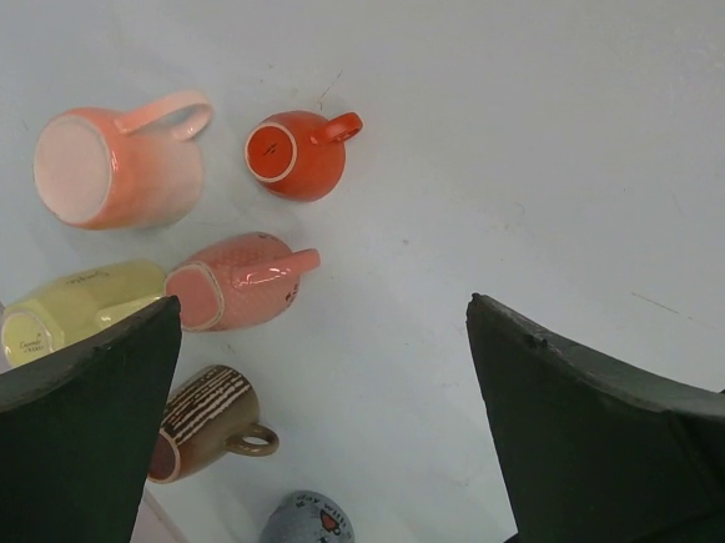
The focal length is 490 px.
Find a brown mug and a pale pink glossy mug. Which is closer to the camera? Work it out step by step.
Brown mug: pixel (210, 418), depth: about 34.8 cm
Pale pink glossy mug: pixel (241, 281), depth: about 30.3 cm
Compare the depths: 30.3 < 34.8
Closer to the camera: pale pink glossy mug
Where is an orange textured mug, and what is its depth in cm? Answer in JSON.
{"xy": [296, 149], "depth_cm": 30.1}
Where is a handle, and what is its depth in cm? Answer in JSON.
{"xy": [346, 125], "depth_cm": 32.1}
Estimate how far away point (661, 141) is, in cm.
27.9
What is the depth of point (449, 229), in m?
0.327
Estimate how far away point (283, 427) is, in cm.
39.1
